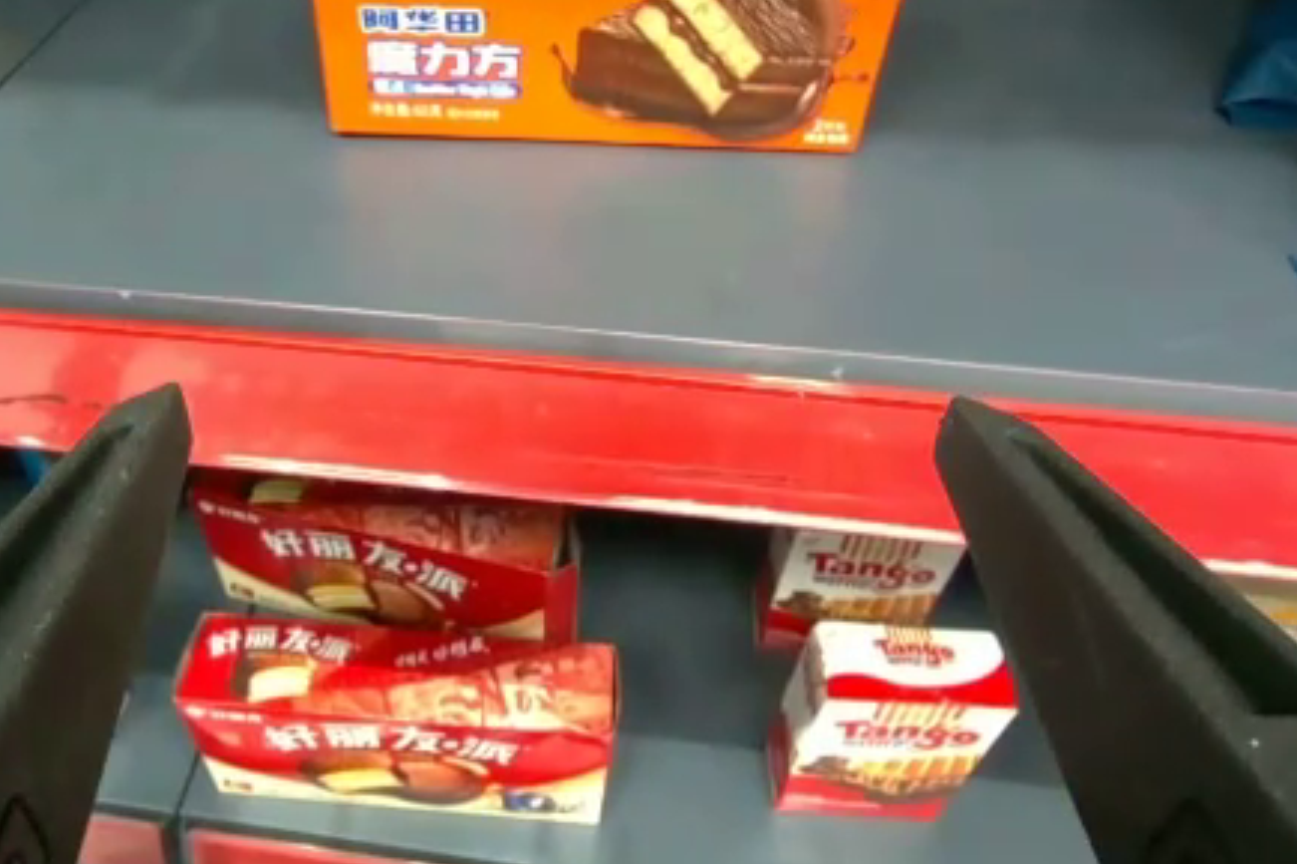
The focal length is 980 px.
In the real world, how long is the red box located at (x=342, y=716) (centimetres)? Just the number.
23.5

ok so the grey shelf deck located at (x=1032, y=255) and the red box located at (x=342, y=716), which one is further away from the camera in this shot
red box

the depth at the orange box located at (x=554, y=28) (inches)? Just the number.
11.7

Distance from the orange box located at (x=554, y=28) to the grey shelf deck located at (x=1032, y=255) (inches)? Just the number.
6.1

